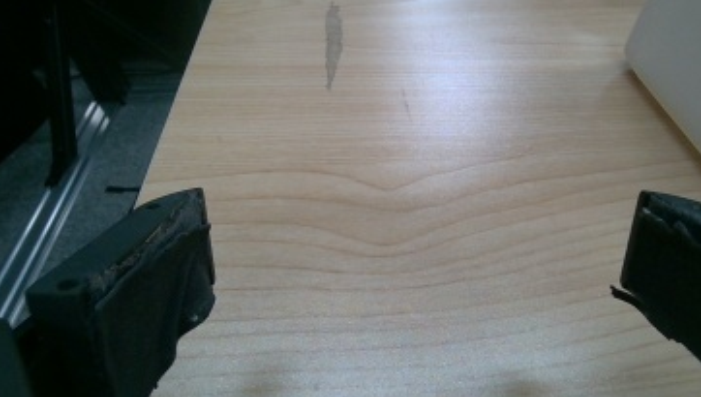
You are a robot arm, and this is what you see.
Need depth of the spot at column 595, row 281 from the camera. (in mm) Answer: 136 mm
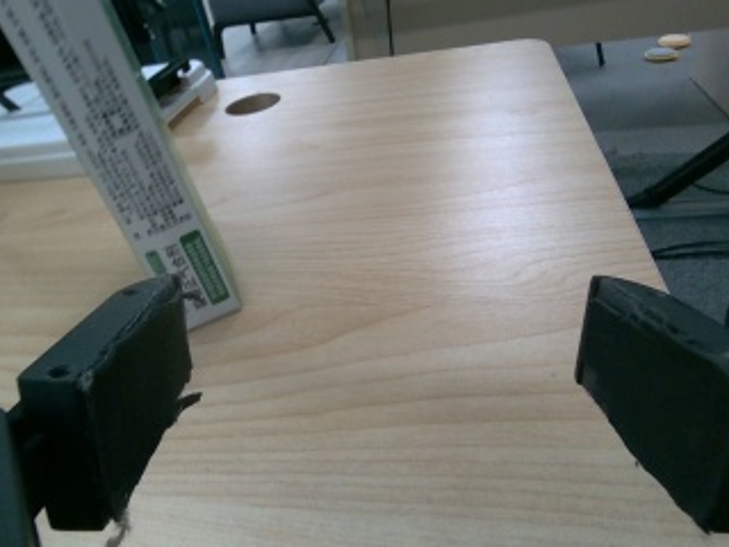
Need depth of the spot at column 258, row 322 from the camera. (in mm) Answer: 206 mm
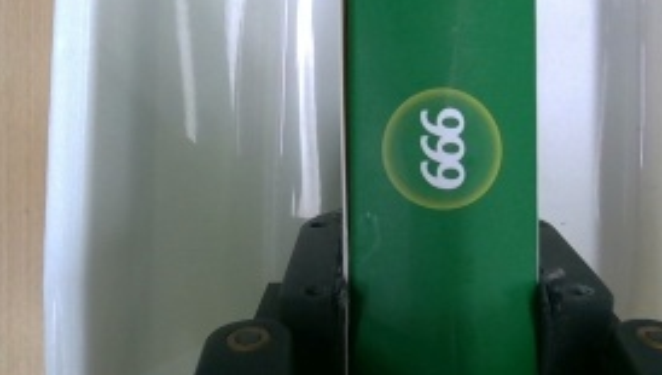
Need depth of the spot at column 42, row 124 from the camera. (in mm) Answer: 236 mm
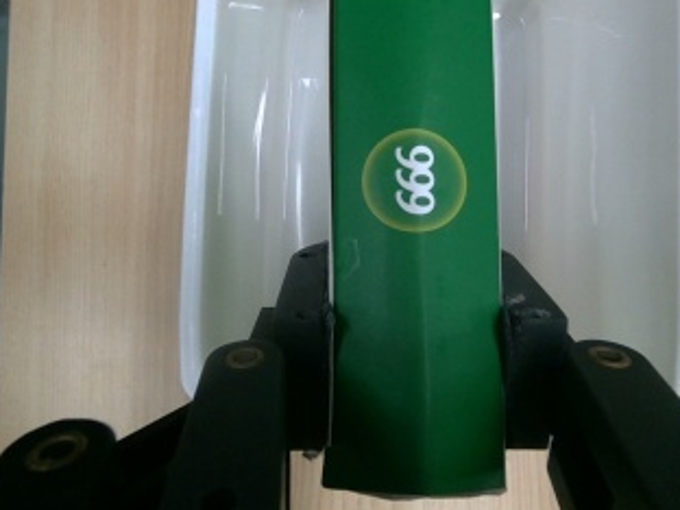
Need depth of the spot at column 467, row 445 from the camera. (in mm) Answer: 78 mm
